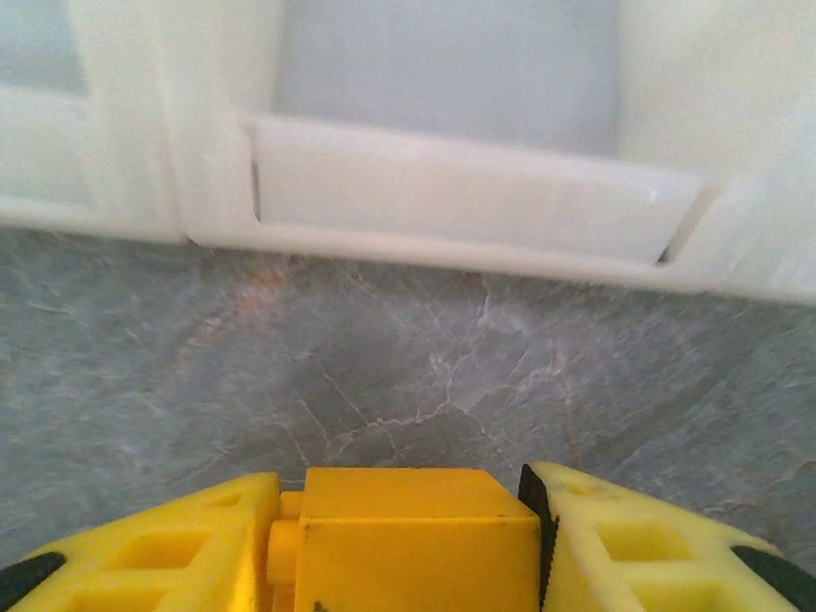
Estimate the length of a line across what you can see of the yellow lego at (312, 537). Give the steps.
Actual size ≈ 9.1 cm
Opposite edges: (69, 537), (752, 537)
Size in pixels = 752 − 69 = 683 px
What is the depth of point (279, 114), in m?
0.137
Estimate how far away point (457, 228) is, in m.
0.105
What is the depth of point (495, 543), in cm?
7.9
